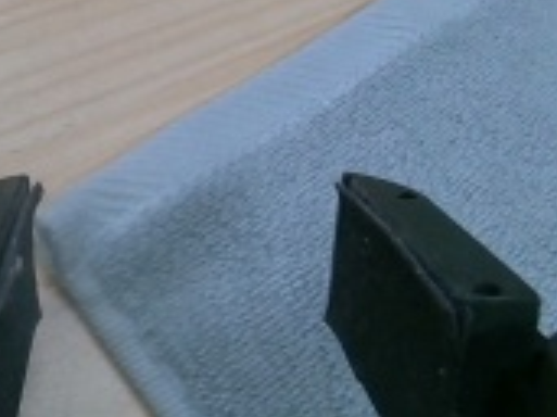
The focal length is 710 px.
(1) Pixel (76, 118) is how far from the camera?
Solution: roughly 14.1 centimeters
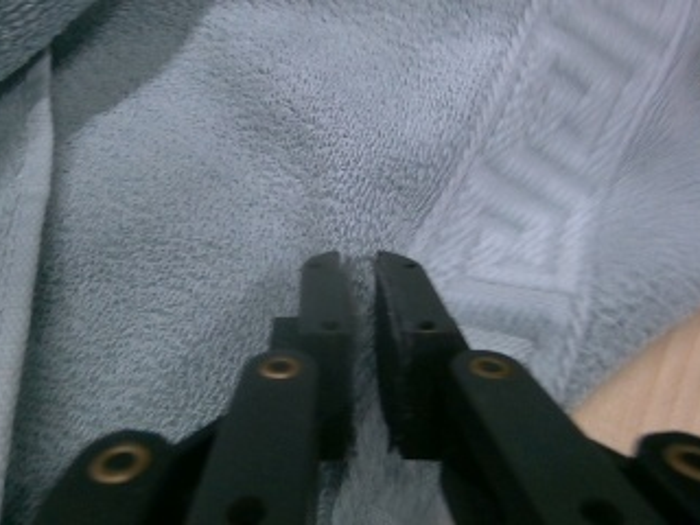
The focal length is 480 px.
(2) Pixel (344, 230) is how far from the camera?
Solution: roughly 11.1 centimeters
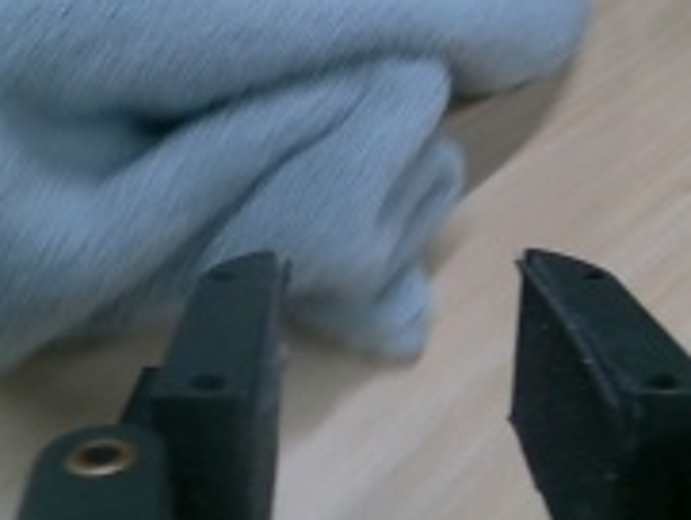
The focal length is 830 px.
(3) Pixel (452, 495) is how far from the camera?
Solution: roughly 17.4 centimeters
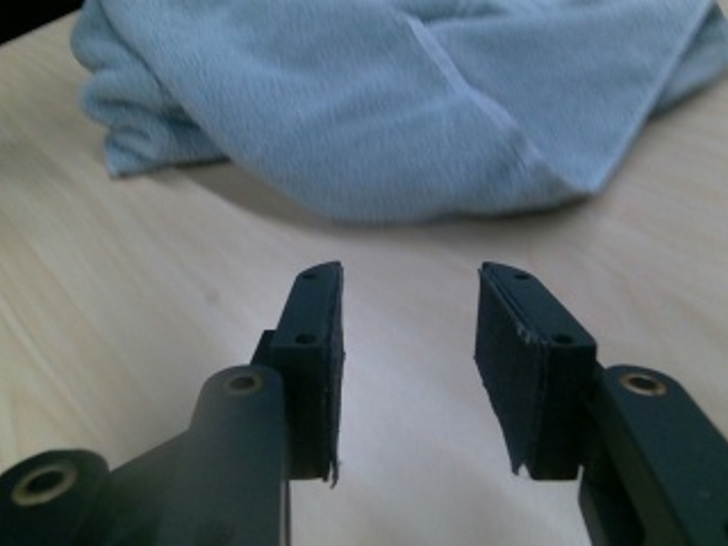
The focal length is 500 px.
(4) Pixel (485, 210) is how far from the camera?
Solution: roughly 19.9 centimeters
